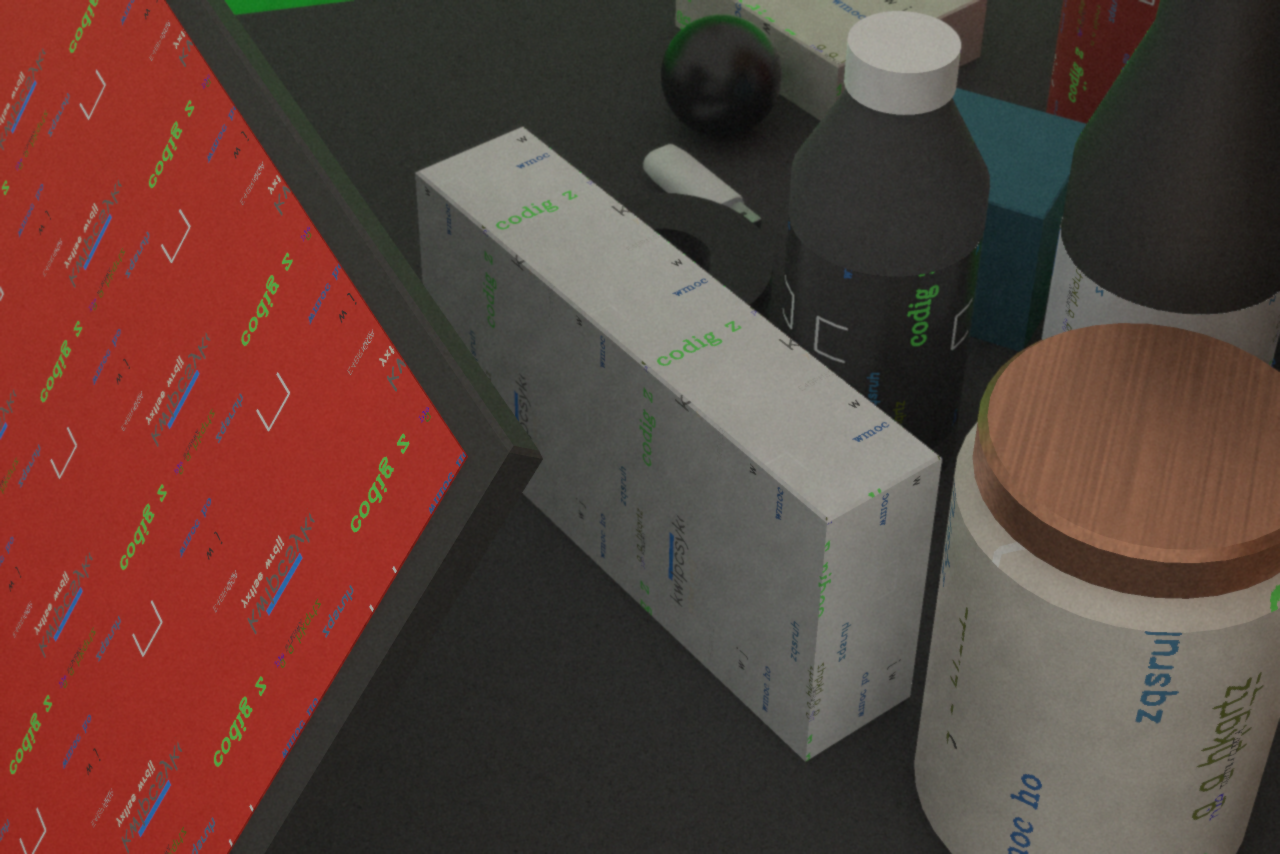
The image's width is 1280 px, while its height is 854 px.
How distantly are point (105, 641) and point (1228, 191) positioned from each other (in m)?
0.282

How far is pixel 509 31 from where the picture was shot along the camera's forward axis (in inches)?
34.35

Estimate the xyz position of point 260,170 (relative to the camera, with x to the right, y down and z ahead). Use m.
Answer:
(-0.081, -0.055, 0.493)

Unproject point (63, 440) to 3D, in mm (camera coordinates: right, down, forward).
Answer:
(-135, 3, 541)

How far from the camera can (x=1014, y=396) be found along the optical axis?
0.526m

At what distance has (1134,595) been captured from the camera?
500mm

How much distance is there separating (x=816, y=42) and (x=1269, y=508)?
36.2 cm

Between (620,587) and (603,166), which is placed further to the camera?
(603,166)

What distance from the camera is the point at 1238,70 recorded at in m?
0.539

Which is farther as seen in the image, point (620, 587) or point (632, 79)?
point (632, 79)

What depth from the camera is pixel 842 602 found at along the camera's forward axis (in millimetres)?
577

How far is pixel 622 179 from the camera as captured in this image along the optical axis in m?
0.803

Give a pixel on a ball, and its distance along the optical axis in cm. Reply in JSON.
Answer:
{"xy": [721, 75], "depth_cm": 79.2}

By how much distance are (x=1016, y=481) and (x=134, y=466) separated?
19.5 cm

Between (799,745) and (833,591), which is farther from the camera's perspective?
(799,745)

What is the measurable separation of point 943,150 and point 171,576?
24.3cm

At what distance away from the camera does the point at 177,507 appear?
49.7cm

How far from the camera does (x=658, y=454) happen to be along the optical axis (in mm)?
606

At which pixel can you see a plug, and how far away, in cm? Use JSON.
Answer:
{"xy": [692, 179], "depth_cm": 78.7}
